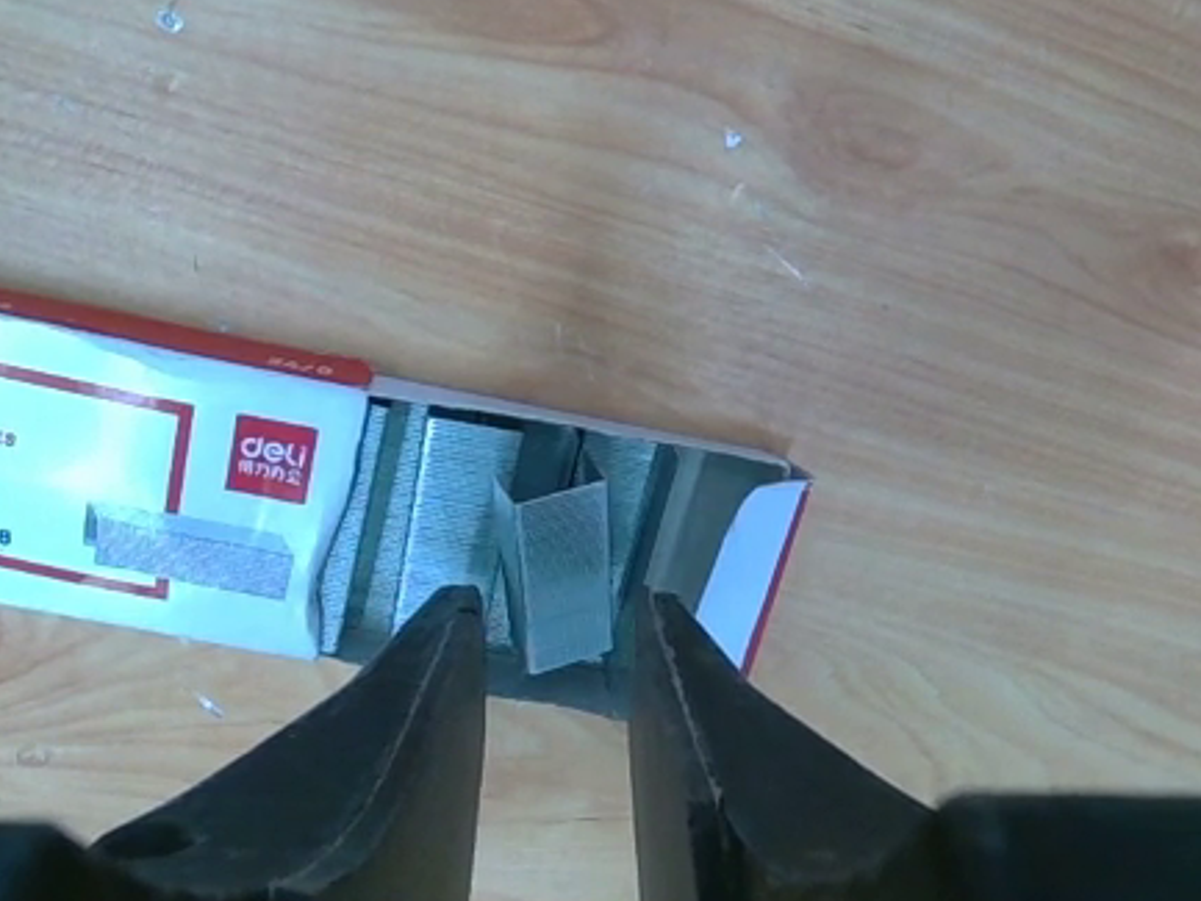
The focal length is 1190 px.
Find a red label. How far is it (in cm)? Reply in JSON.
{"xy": [270, 472], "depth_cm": 14.8}
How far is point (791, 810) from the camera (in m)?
0.080
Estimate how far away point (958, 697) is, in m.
0.177
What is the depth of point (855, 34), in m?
0.144
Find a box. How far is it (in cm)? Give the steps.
Position in the image: (90, 461)
Opposite edges: (244, 647), (308, 352)
Size in the image = sqrt((308 - 244)**2 + (647 - 352)**2) = 302 px
Physical size ~ 4.0 cm
Distance from the camera = focal length * physical size / size in the image = 1190 * 4.0 / 302 = 15.8 cm
